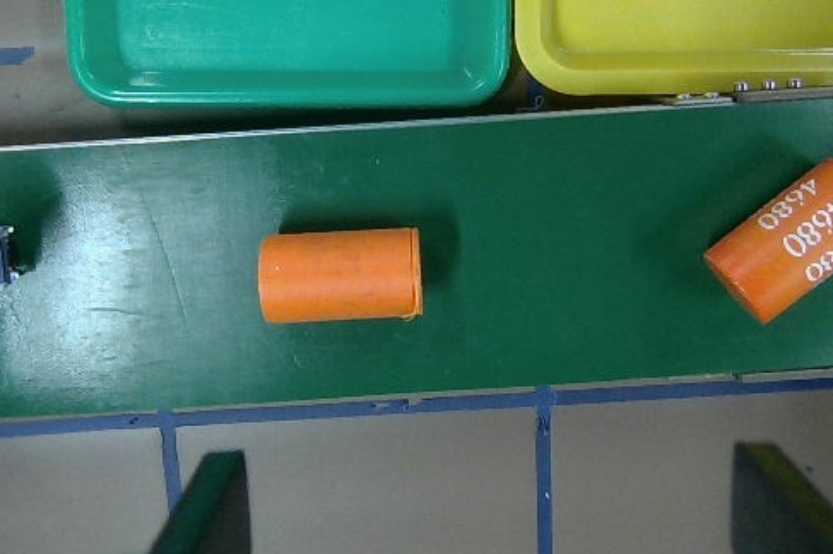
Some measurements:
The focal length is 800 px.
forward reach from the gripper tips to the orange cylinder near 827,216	25.0 cm
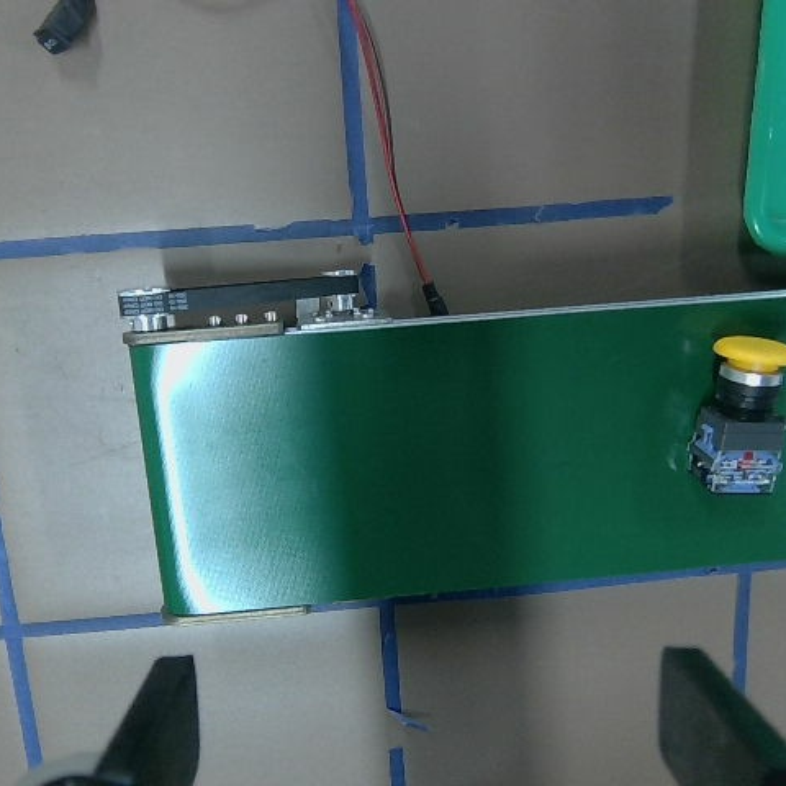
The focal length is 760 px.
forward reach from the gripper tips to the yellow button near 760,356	23.0 cm
